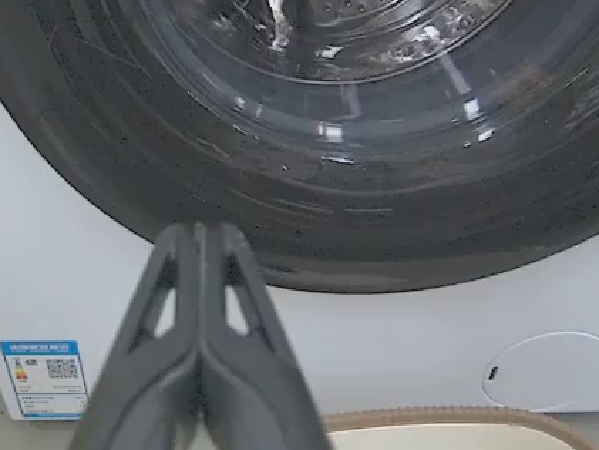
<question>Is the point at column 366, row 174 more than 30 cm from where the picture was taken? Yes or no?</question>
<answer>yes</answer>
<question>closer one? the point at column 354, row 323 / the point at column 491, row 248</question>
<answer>point at column 491, row 248</answer>
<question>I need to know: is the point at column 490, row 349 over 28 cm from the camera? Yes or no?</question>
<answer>yes</answer>
